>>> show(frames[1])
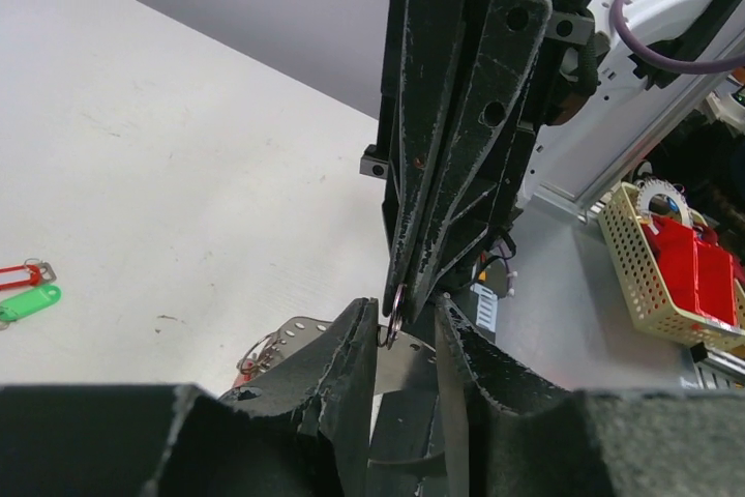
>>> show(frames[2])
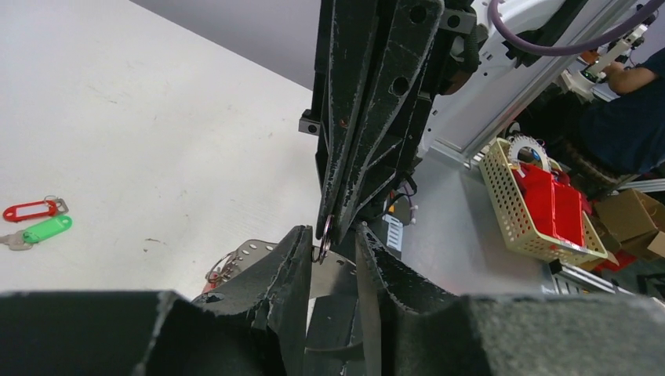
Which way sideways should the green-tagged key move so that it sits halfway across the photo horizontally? Right
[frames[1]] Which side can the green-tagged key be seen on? Left
